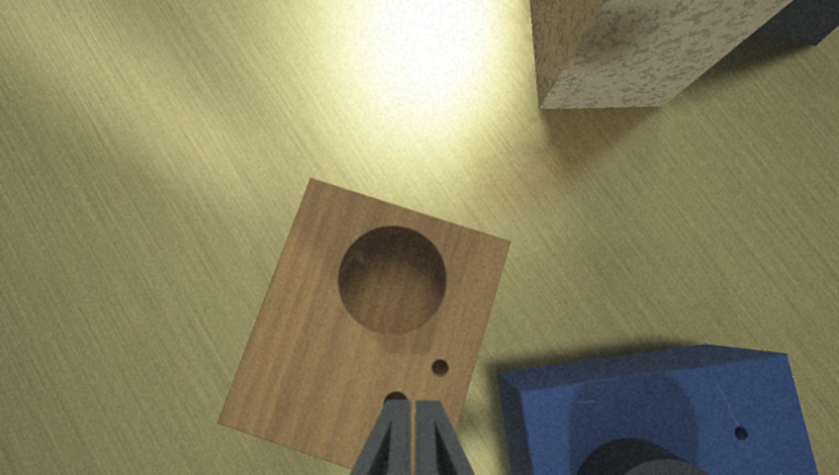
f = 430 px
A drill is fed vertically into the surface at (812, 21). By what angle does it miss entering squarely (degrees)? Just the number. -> 75
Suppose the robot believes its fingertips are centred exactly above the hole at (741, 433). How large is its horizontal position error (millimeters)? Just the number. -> 100
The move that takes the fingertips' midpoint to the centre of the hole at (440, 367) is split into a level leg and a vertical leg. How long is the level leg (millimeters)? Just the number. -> 12
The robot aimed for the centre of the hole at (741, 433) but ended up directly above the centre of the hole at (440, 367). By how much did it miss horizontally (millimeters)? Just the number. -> 94
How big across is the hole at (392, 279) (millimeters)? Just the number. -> 32
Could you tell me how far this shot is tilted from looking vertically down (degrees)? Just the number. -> 10
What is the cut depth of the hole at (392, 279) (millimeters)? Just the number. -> 16
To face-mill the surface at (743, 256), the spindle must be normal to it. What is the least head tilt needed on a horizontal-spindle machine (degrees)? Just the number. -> 90
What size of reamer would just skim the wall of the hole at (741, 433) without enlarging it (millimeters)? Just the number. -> 4
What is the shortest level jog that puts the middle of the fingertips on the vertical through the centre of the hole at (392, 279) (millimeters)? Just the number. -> 36
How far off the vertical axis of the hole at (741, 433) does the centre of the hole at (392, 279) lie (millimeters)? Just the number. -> 116
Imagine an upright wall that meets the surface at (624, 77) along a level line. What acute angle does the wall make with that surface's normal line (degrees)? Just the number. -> 90
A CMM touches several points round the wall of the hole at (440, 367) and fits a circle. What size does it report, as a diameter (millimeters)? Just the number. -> 5
